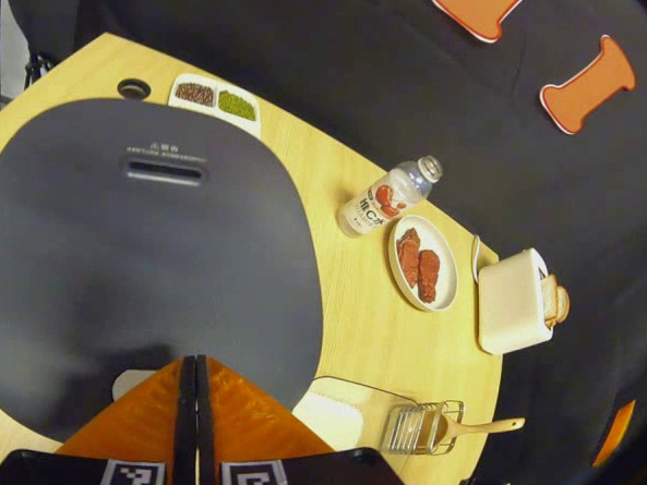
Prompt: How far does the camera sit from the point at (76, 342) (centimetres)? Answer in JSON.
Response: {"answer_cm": 12.7}

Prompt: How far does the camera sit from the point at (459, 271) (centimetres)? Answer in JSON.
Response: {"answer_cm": 76.2}

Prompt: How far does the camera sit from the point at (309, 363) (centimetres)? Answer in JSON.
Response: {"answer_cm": 20.9}

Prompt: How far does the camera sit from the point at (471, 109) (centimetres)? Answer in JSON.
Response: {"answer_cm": 59.0}

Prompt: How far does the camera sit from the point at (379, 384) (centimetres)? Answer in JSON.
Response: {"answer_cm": 48.5}

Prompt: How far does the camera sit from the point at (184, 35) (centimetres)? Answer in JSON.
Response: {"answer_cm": 54.6}

